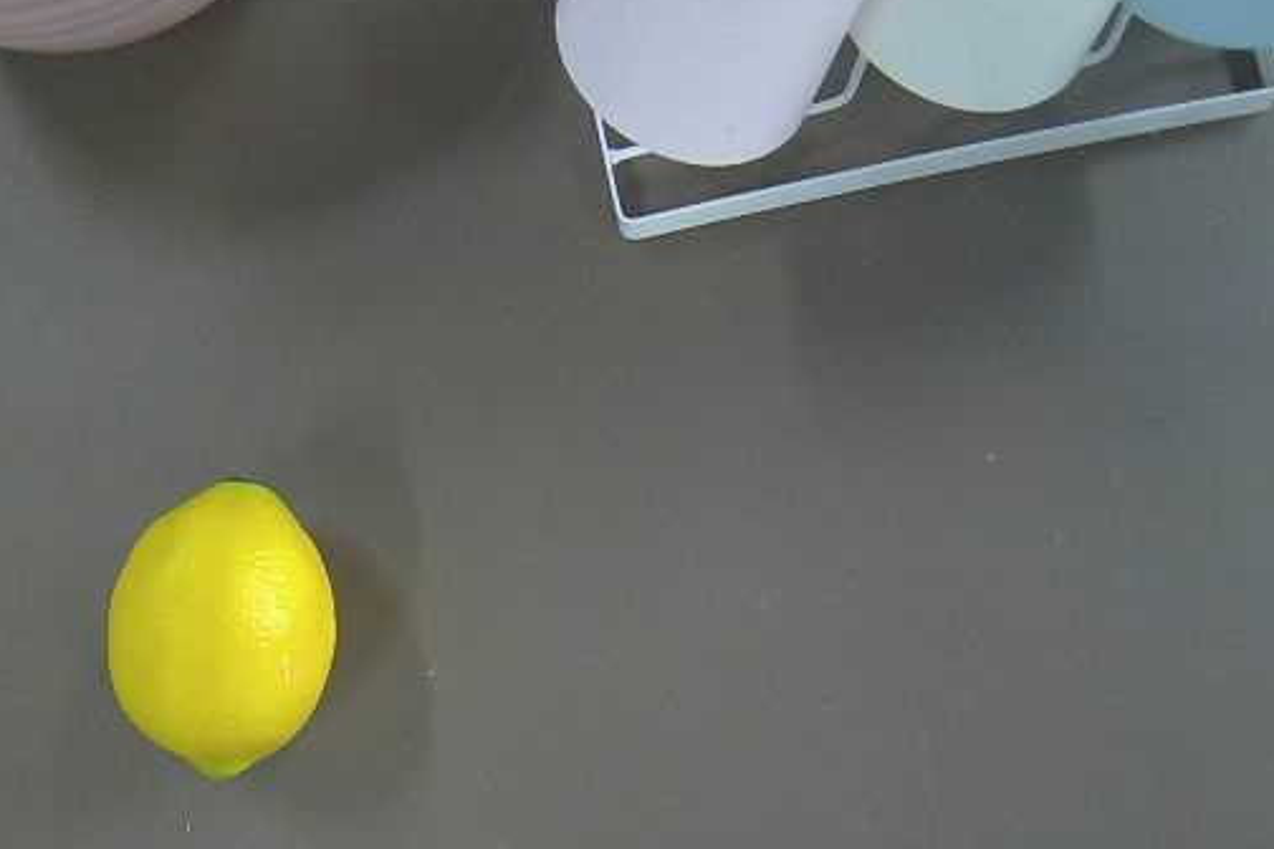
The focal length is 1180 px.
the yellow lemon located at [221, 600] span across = 2.8 inches
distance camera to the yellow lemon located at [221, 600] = 13.5 inches
